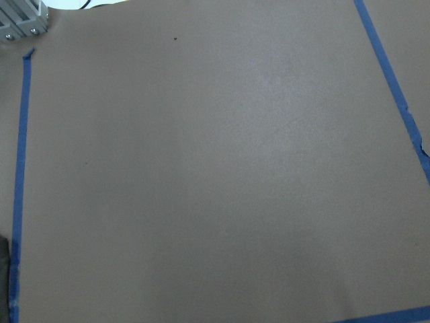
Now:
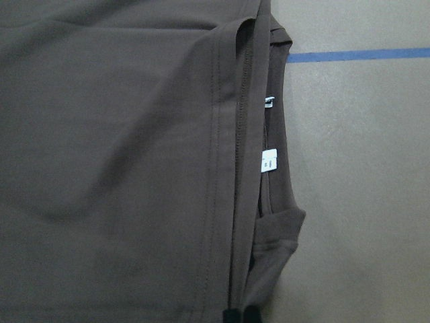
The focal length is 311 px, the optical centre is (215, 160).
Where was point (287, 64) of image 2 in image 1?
out of view
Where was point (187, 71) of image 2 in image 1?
out of view
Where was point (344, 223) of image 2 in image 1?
out of view
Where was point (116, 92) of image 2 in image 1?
out of view
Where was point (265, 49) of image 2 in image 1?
out of view
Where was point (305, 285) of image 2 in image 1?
out of view
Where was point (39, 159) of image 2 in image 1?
out of view
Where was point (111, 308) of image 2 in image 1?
out of view
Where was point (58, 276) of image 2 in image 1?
out of view
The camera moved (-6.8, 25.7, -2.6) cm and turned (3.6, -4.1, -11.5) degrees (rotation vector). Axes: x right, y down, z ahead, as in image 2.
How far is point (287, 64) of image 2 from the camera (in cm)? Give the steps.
Same point in image 1: out of view, so can't triangulate
Estimated depth ≈ 26.7 cm
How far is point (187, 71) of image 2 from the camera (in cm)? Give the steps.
Same point in image 1: out of view, so can't triangulate
Estimated depth ≈ 27.1 cm
